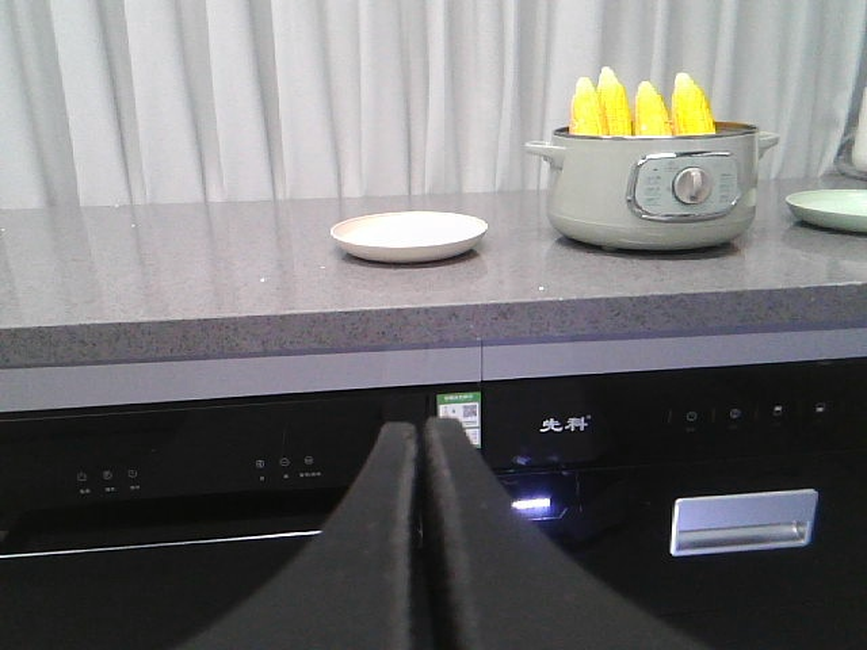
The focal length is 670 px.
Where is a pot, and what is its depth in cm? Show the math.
Pixel: (657, 192)
Endpoints: (652, 137), (655, 249)
Apparent size = √((655 - 652)² + (249 - 137)²) = 112 px
Physical size ≈ 12.4 cm
Depth = focal length · physical size / apparent size = 670 · 12.4 / 112 = 74.2 cm
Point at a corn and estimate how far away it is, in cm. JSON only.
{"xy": [691, 109], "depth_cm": 86.1}
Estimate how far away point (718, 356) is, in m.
0.694
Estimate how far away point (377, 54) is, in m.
1.170
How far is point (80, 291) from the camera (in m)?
0.723
